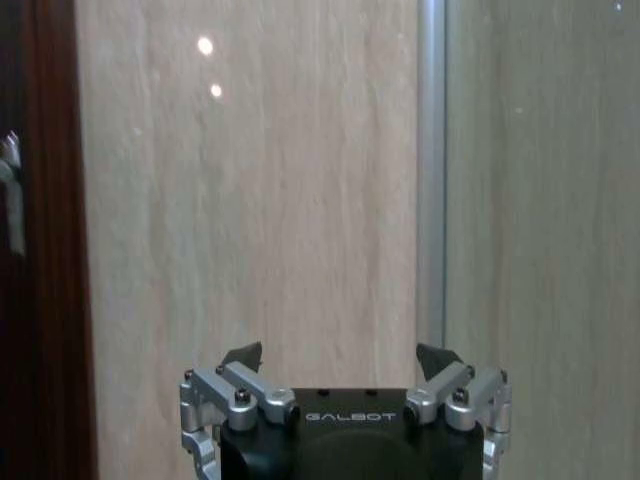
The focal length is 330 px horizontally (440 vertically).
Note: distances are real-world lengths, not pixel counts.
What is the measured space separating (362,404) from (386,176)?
1.504ft

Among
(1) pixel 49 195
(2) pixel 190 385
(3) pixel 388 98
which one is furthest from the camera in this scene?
(3) pixel 388 98

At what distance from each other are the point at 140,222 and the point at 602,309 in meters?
0.879

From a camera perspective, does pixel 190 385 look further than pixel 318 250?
No

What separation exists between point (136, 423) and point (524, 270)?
0.711m

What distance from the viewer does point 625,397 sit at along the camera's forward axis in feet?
2.296

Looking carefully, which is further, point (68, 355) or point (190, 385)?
point (68, 355)

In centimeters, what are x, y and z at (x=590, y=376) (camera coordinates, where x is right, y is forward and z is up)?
(56.0, 67.5, -20.3)

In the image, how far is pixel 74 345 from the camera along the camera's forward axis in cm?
44.1

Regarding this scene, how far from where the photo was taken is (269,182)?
20.32 inches

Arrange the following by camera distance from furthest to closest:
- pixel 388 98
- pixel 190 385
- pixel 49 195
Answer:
pixel 388 98
pixel 49 195
pixel 190 385

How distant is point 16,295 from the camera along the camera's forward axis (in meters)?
0.427

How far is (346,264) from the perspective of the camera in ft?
1.820

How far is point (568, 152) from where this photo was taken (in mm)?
636

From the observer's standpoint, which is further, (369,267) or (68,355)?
(369,267)

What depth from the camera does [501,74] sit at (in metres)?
0.597

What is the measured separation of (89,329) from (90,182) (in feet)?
0.505

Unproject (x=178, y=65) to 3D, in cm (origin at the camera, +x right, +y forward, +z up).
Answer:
(-21.0, 47.5, 19.9)

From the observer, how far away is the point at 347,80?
0.540 meters

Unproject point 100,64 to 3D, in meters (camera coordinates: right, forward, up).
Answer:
(-0.308, 0.451, 0.190)

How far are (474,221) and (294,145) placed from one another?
1.139 feet

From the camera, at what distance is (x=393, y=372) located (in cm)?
58.6

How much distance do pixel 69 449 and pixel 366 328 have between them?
45.3 centimetres
